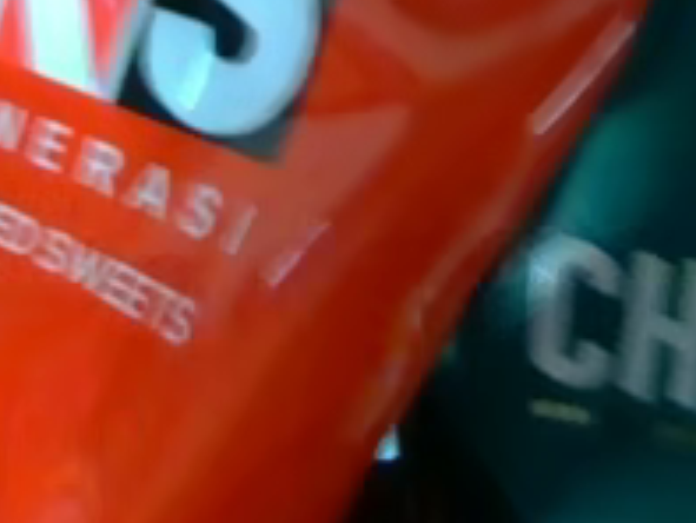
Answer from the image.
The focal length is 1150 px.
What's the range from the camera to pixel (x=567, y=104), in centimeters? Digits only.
8.1

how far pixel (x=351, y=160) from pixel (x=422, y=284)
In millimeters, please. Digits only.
11

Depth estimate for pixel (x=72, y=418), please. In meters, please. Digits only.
0.088

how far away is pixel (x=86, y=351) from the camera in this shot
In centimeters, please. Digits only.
8.8

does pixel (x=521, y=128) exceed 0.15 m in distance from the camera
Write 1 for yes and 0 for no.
0

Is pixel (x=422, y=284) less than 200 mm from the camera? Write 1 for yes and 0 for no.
1

